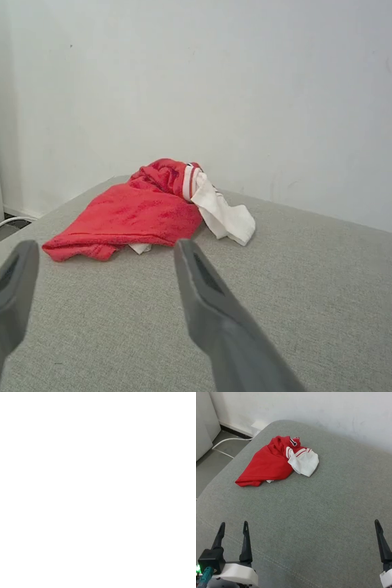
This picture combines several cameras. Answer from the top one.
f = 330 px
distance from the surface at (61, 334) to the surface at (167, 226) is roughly one hundred seventy-five millimetres
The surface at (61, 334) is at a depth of two hundred seventy millimetres.
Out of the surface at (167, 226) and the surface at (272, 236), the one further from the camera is the surface at (272, 236).
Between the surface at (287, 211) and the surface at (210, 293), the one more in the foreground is the surface at (210, 293).
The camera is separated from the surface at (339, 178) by seven hundred thirty-eight millimetres.
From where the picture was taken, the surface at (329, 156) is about seven hundred thirty-one millimetres away.
